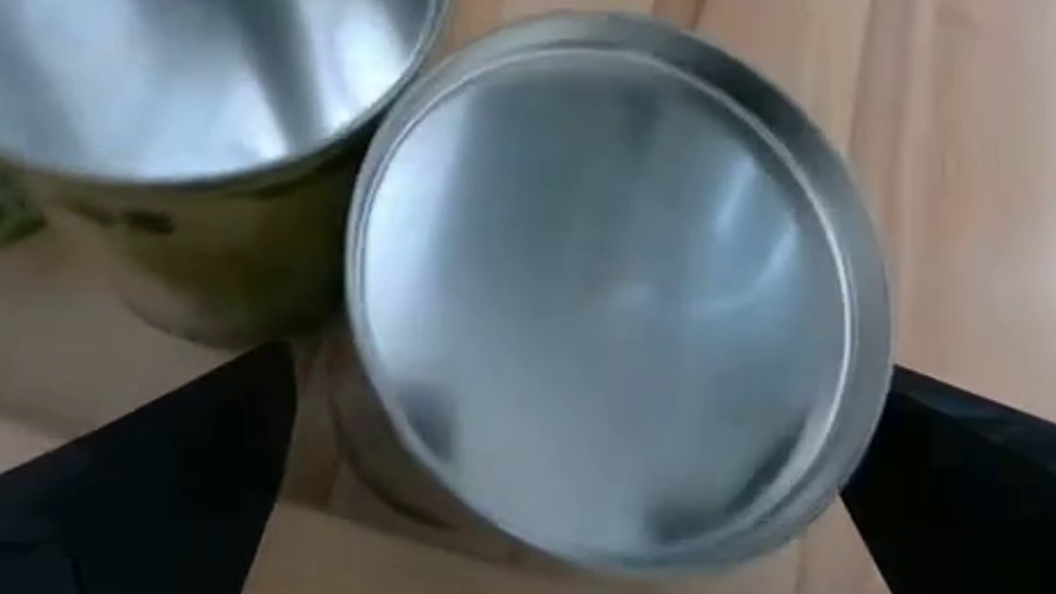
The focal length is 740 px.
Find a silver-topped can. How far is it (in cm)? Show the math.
Location: (613, 285)
Edge pixels: (349, 224), (888, 384)
Apparent size = sqrt((888 - 349)^2 + (384 - 224)^2) = 562 px
Physical size ≈ 6.8 cm
Distance from the camera = focal length * physical size / apparent size = 740 * 6.8 / 562 = 9.0 cm
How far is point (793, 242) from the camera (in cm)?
9.7
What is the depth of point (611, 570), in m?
0.076
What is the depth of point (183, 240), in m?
0.098
